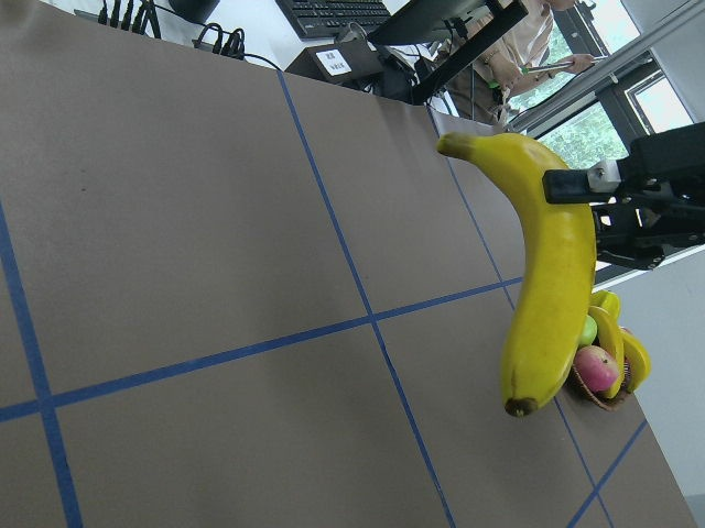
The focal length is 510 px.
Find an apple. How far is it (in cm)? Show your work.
Pixel: (598, 369)
Edges: (582, 379), (608, 354)
Span in the image = √((608 − 582)² + (379 − 354)²) = 36 px
Real span ≈ 6.8 cm
Distance from the camera = focal length × real span ÷ span in the image = 510 × 6.8 ÷ 36 = 96.3 cm
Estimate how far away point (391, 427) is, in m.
0.625
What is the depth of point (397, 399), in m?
0.651
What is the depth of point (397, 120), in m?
0.959
